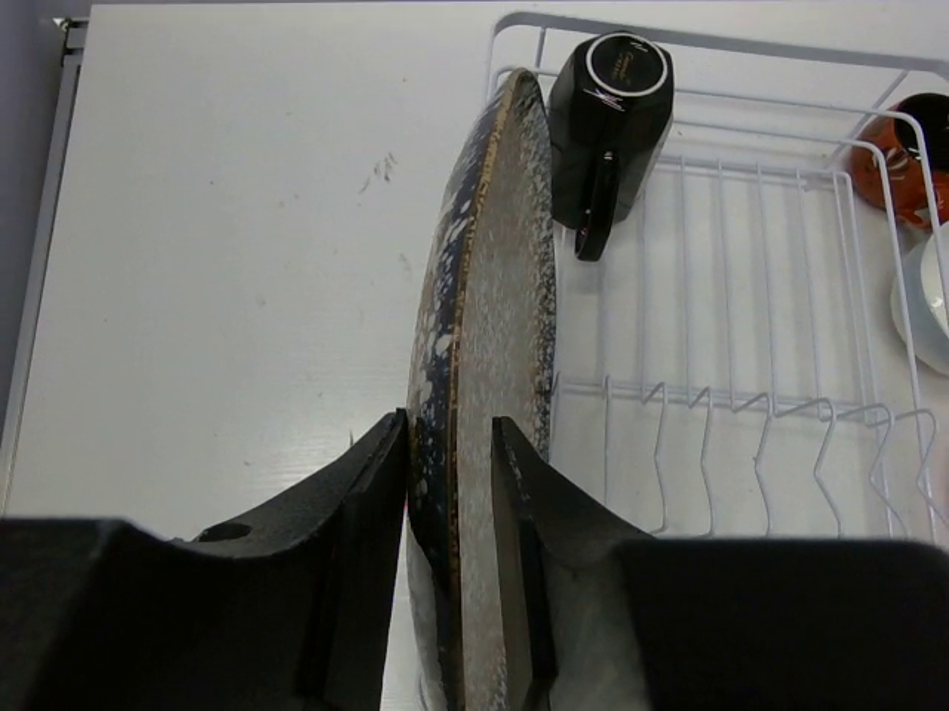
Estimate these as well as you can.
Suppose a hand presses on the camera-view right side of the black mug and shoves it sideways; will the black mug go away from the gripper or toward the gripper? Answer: toward the gripper
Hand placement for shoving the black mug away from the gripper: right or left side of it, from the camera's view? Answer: left
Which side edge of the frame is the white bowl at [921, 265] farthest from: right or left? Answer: left
